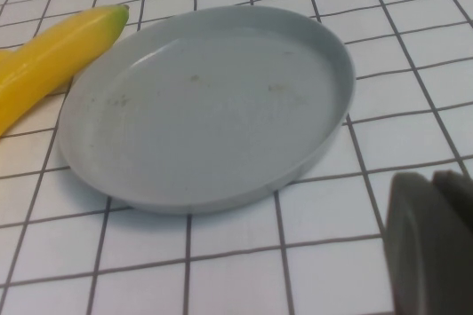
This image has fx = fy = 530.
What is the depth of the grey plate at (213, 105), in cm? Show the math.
Actual size ≈ 17.8 cm
Edge pixels: (61, 145), (354, 76)
Apparent size = √((354 − 61)² + (145 − 76)²) = 301 px
Distance from the camera = focal length × actual size ÷ apparent size = 530 × 17.8 ÷ 301 = 31.3 cm
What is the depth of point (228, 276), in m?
0.251
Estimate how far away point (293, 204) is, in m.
0.275
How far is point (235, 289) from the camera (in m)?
0.246
